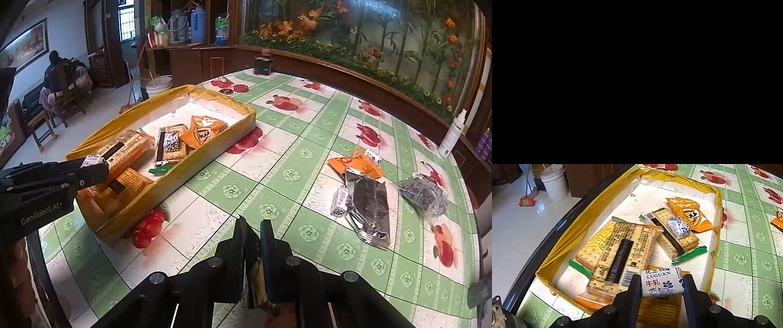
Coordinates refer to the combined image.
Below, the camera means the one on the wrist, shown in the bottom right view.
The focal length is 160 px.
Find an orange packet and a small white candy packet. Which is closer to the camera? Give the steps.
Orange packet: pixel (690, 216), depth ~ 26.6 cm
Small white candy packet: pixel (663, 281), depth ~ 11.3 cm
Depths: 11.3 < 26.6
Closer to the camera: small white candy packet
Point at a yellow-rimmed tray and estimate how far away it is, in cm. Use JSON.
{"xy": [566, 243], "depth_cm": 18.4}
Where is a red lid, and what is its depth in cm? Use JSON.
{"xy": [671, 166], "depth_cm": 43.3}
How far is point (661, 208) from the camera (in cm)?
26.8
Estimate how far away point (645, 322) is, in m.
0.143
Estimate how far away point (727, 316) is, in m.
0.070
